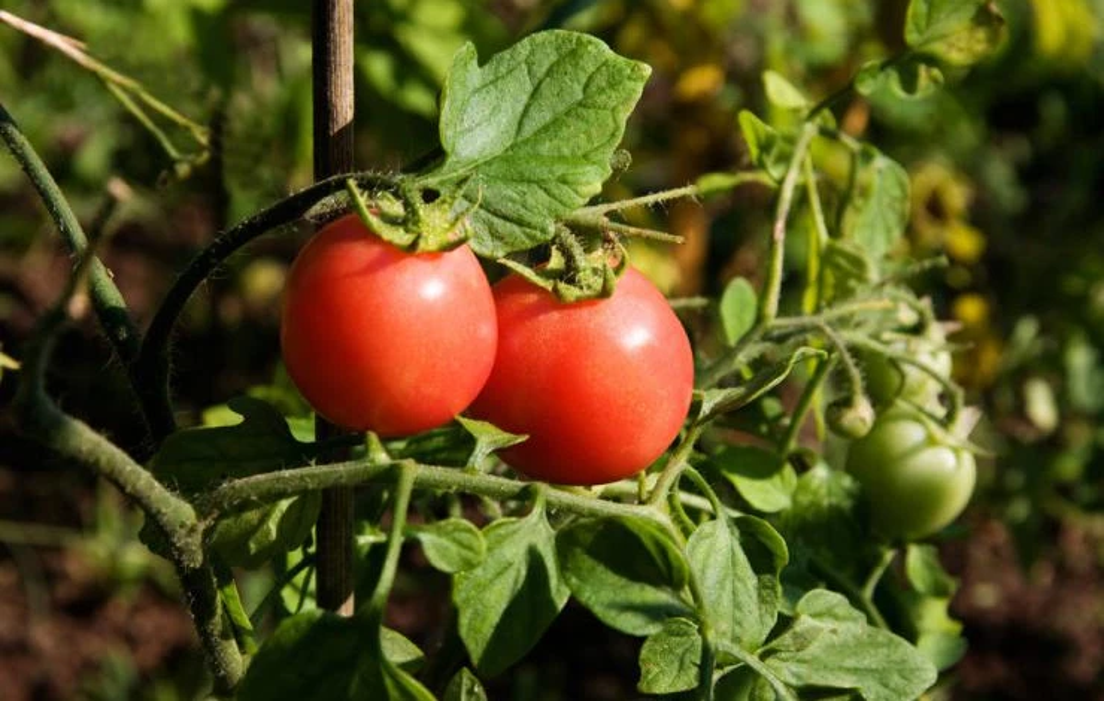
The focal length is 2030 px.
Prompt: How about the tomato leaf near column 533, row 131, does it exceed 3 centimeters across? Format: JSON
Response: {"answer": true}

Prompt: closest to cam between the ripe tomato near column 587, row 381 and the green tomato near column 912, row 475? Format: JSON
Response: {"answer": "ripe tomato"}

Prompt: I'd like to know the width of the green tomato near column 912, row 475. Give it in centimeters. Format: JSON
Response: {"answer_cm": 4.4}

Prompt: will need to grip the hairy stem near column 424, row 478, how wide is it
Give it in centimeters. Format: JSON
Response: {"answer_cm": 0.7}

Prompt: What gripper opening do I need for the ripe tomato near column 587, row 381 (centimeters)? Format: JSON
Response: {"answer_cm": 6.2}

